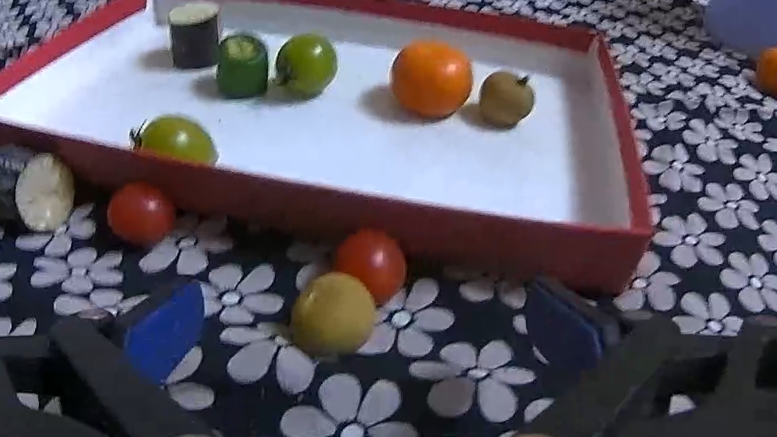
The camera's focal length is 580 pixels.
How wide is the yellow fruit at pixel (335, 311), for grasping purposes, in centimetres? 2.6 cm
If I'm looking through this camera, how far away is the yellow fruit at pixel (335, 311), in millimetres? 173 mm
